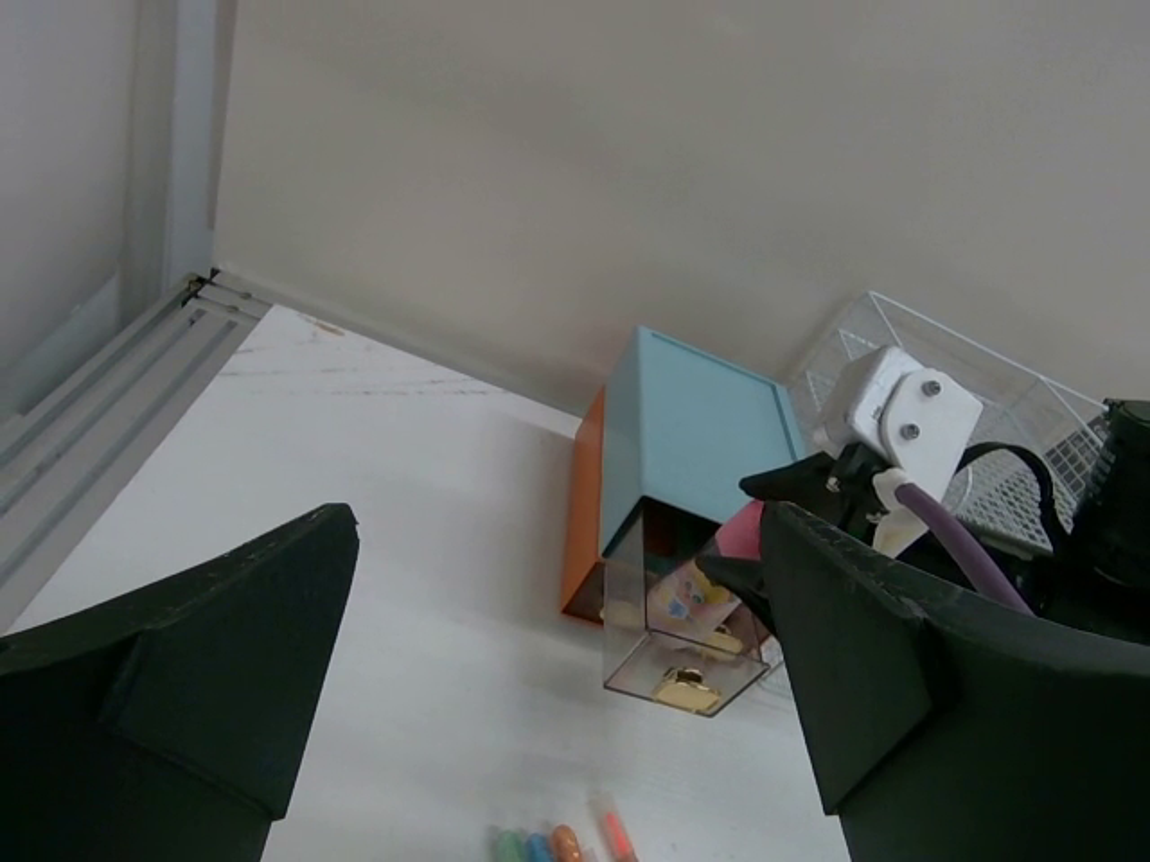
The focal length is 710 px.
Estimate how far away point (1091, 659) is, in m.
0.063
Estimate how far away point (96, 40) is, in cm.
54.3
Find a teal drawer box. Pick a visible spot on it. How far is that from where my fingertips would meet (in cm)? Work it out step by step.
Where the fingertips would meet: pixel (552, 518), depth ≈ 14.9 cm
Teal drawer box: pixel (692, 422), depth ≈ 56.3 cm
Ahead = object depth - fingertip depth = 56.3 - 14.9 = 41.4 cm
Right of the fingertips ≈ 9.6 cm
Down from the fingertips ≈ -3.1 cm
Total distance = sqrt(ahead^2 + right^2 + down^2) = sqrt(41.4^2 + 9.6^2 + (-3.1)^2) = 42.6 cm
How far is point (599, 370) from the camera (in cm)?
76.1
